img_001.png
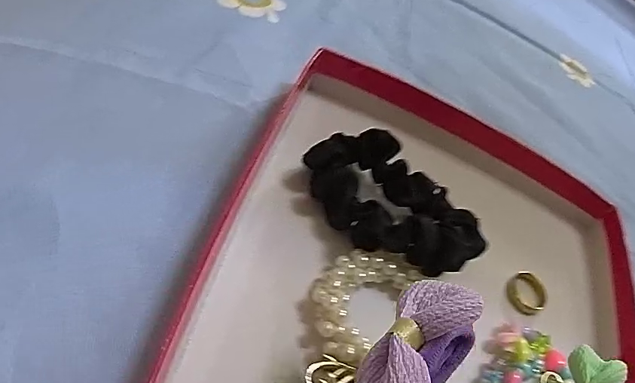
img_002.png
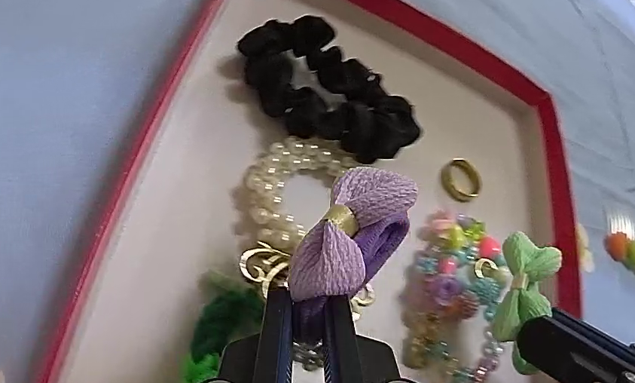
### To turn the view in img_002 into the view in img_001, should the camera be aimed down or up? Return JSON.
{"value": "up"}

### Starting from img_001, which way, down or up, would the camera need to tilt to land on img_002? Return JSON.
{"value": "down"}

